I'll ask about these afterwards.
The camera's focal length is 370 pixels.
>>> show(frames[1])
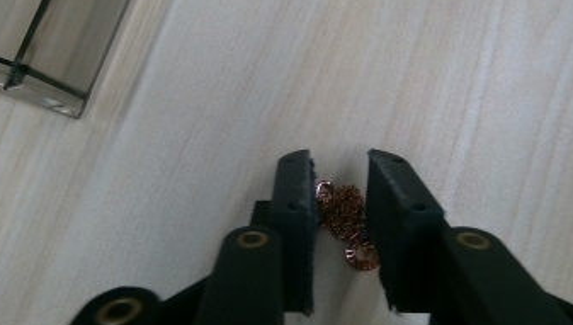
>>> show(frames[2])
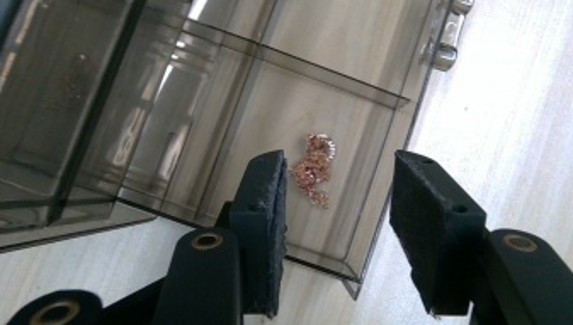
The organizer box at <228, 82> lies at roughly 0.16m from the camera.
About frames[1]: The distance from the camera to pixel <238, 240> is 0.07m.
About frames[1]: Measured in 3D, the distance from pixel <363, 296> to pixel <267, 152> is 0.05m.
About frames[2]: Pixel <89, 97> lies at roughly 0.09m from the camera.
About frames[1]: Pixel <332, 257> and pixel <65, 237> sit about 0.08m from each other.
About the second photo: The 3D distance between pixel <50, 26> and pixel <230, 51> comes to 0.10m.
